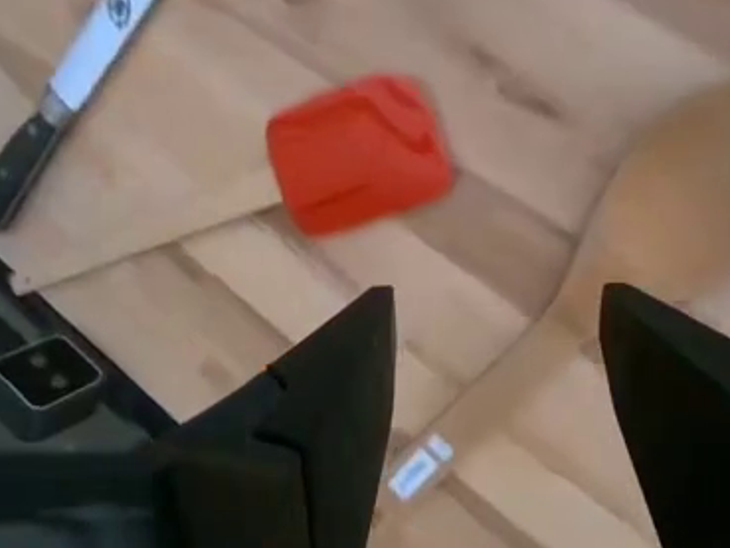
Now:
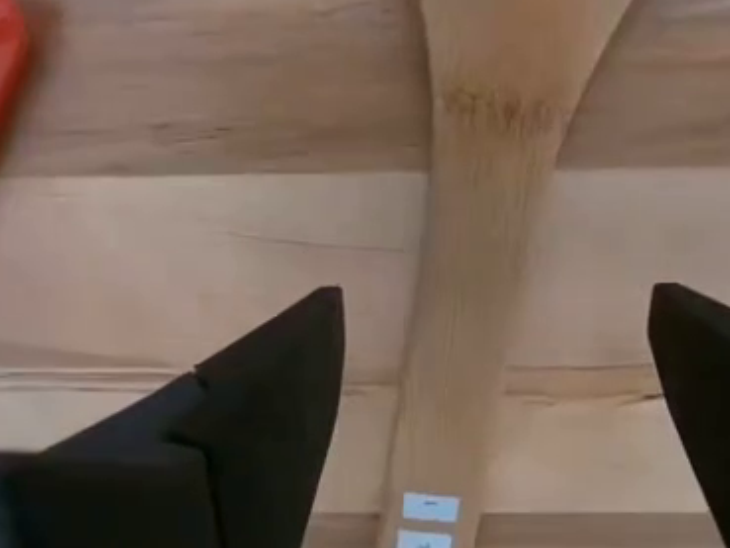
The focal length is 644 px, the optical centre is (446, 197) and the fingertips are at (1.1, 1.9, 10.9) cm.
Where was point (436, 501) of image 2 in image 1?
[444, 445]
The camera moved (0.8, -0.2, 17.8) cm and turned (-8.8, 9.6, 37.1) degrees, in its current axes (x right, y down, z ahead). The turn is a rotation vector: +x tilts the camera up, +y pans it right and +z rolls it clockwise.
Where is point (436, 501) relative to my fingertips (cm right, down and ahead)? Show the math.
In image 1: (444, 445)
Lens distortion: small
With the camera's turn undone = (444, 445) rotated by (8.8, -9.6, -37.1) degrees = (459, 329)
Shift in y = 329 - 501 = -172 px
Pixels from centre = 329 - 197 = 132 px
Depth = (focal length · move down - pixels from centre · move ahead) / shift = (644 · (-0.2) - 132 · 17.8) / (-172) = (-128.8 - 2349.6) / (-172) = -2478.4 / (-172) = 14.4 cm
Right of the camera = (x - centre x) · depth / focal length = (436 - 446) · 14.4 / 644 = -0.2 cm
Down from the camera = (y - centre y) · depth / focal length = (501 - 197) · 14.4 / 644 = 6.8 cm
Offset = (right, down, depth) - fingertips = (-0.2, 6.8, 14.4) - (1.1, 1.9, 10.9) = (-1.3, 4.9, 3.5) cm
Between the fingers? no
